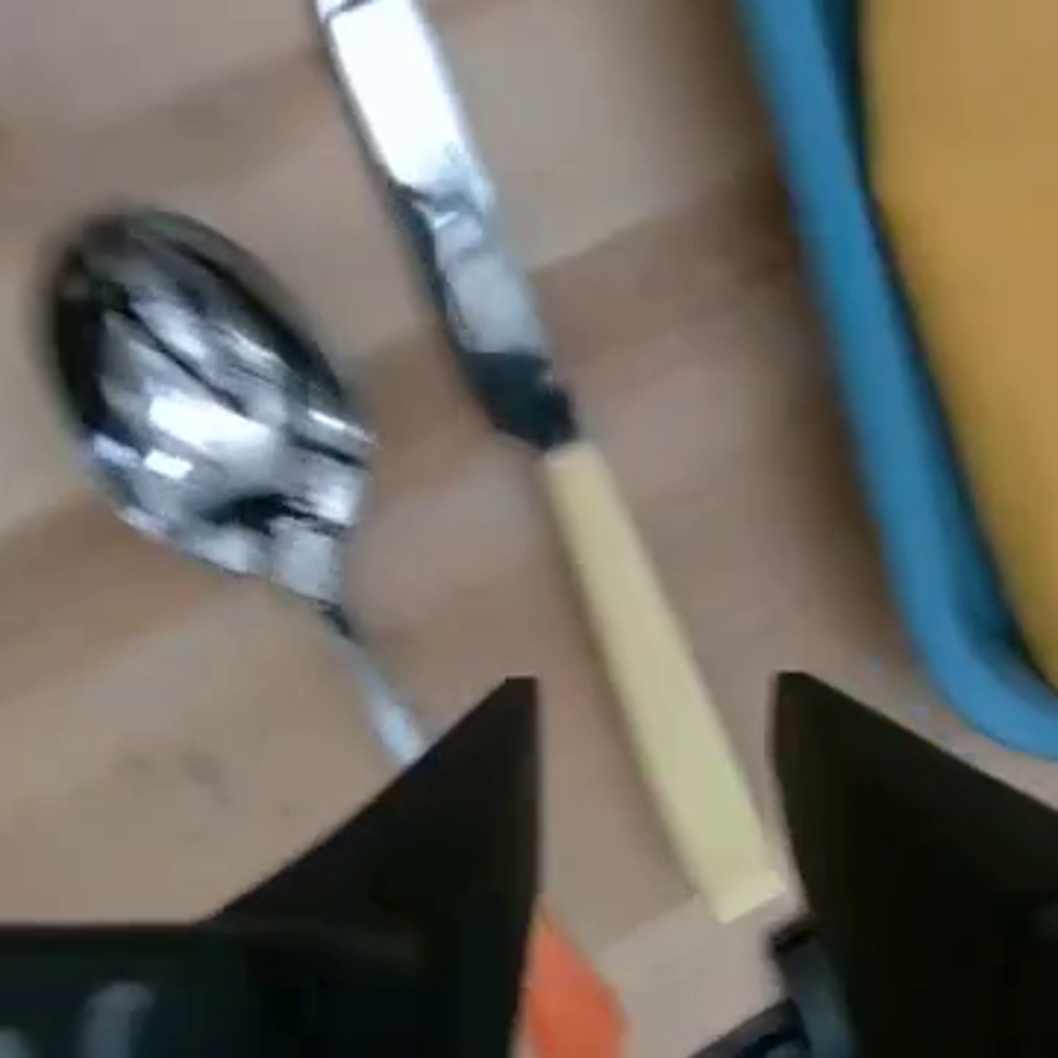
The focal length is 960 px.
**Question:** How must the silver spoon at pixel (x=221, y=436) translate in the camera frame (left/right, up/down, forward/back) to arrive where the knife at pixel (x=621, y=592) is? Report lengths in centimetres. Count right and down and forward as positive.
**Answer:** (7, 3, 3)

**Question:** Based on the photo, is the cream handle at pixel (x=686, y=753) narrow enough to grip with fingers that open to 3 cm?
**Answer:** Yes

**Question:** Moving the cream handle at pixel (x=686, y=753) horizontally to reach the silver spoon at pixel (x=221, y=436): right or left?
**Answer:** left

**Question:** In screen terms, is the cream handle at pixel (x=686, y=753) up or down from the silver spoon at pixel (x=221, y=436)?
**Answer:** down

